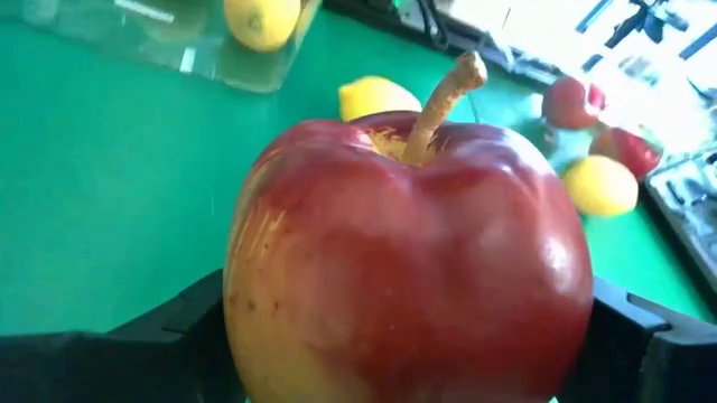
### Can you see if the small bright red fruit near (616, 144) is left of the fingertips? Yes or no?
no

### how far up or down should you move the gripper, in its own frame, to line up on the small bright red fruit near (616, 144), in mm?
It's 27 mm down in the gripper's frame.

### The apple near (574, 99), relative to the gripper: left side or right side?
I'd say right.

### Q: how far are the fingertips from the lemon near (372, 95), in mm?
The gap is 179 mm.

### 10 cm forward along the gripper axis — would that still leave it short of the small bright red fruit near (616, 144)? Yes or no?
yes

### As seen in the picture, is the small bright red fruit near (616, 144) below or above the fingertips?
In the picture, the small bright red fruit near (616, 144) is above the fingertips.

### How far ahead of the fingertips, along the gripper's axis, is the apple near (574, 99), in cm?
32 cm along the approach axis.

